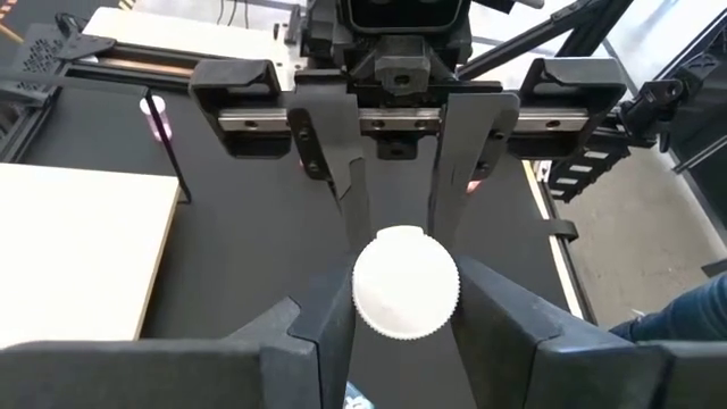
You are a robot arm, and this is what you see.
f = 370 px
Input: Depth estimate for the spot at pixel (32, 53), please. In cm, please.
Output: approximately 51.3 cm
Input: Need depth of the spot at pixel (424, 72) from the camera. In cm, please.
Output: approximately 15.1 cm
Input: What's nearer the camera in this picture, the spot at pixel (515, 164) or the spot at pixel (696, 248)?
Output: the spot at pixel (515, 164)
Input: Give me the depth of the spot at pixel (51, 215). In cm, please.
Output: approximately 37.6 cm
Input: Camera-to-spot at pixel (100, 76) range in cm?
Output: approximately 53.3 cm
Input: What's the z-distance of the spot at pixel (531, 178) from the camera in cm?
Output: approximately 60.6 cm
